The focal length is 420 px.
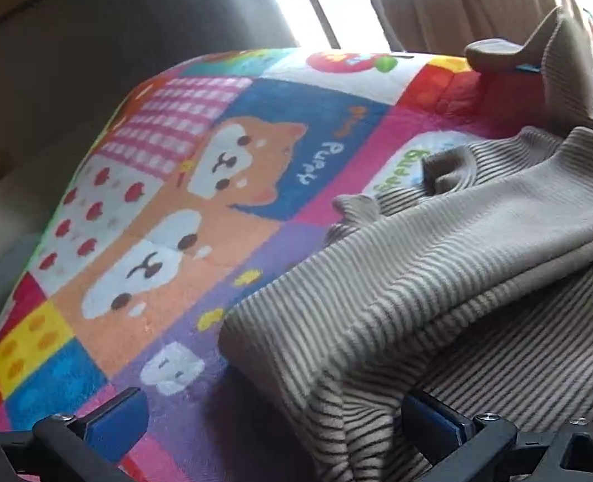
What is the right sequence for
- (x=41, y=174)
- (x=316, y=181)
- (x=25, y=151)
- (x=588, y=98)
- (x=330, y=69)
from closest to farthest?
(x=588, y=98) → (x=316, y=181) → (x=330, y=69) → (x=41, y=174) → (x=25, y=151)

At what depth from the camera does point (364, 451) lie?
12.8cm

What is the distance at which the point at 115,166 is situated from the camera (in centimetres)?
52.2

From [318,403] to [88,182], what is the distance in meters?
0.515

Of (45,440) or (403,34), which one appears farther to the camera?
(403,34)

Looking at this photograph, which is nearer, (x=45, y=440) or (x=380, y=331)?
(x=45, y=440)

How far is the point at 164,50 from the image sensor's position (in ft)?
3.865

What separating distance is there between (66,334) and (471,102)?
1.500 ft

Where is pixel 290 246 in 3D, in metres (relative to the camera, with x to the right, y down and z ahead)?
(-0.005, 0.004, 0.318)

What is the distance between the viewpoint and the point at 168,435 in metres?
0.200

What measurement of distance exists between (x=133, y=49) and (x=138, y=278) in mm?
1176

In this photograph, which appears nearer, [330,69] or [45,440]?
[45,440]

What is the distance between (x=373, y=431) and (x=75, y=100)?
4.545ft

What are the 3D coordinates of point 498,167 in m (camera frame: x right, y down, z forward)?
(0.142, -0.055, 0.266)

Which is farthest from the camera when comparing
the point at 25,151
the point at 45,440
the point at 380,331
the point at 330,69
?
the point at 25,151

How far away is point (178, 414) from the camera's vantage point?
0.694 feet

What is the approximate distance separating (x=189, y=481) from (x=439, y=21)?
3.815 feet

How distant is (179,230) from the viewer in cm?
40.9

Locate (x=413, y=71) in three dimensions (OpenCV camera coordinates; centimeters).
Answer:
(13.8, -20.2, 45.1)

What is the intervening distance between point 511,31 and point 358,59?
74.6cm

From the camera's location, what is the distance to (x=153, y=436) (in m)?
0.203

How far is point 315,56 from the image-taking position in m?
0.531

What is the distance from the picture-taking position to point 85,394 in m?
0.259
